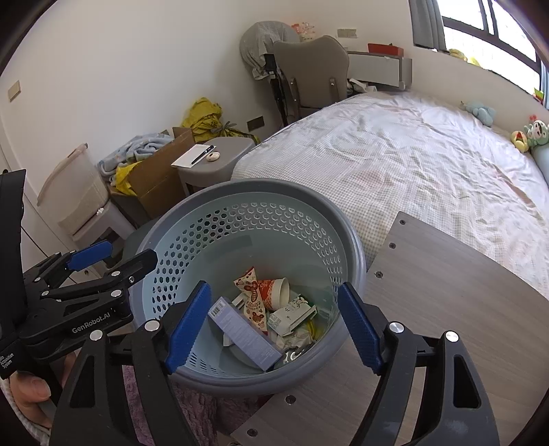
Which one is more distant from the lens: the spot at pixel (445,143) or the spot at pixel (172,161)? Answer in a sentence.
Between the spot at pixel (172,161) and the spot at pixel (445,143), the one that lies farther from the camera is the spot at pixel (172,161).
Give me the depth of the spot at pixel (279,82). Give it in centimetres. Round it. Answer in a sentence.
The camera is separated from the spot at pixel (279,82) by 118 cm.
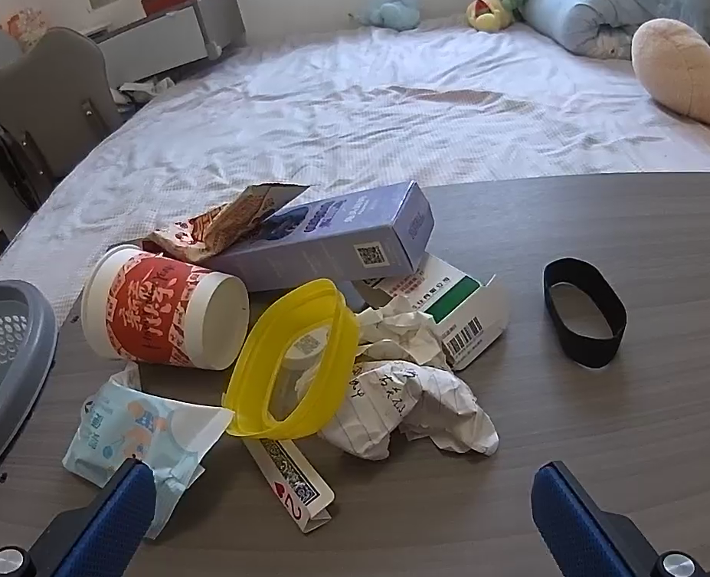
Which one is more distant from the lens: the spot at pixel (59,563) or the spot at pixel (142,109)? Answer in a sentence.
Between the spot at pixel (142,109) and the spot at pixel (59,563), the one that lies farther from the camera is the spot at pixel (142,109).
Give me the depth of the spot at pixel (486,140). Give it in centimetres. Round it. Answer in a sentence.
The camera is separated from the spot at pixel (486,140) by 65 cm.
